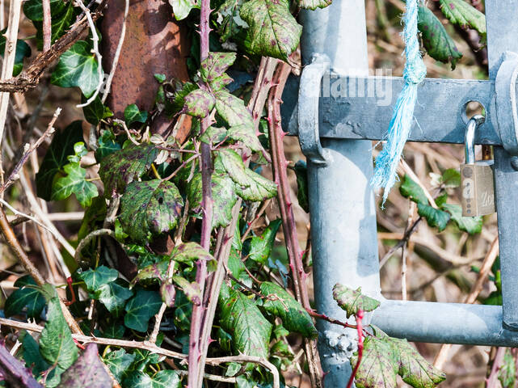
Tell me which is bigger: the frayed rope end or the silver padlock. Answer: frayed rope end
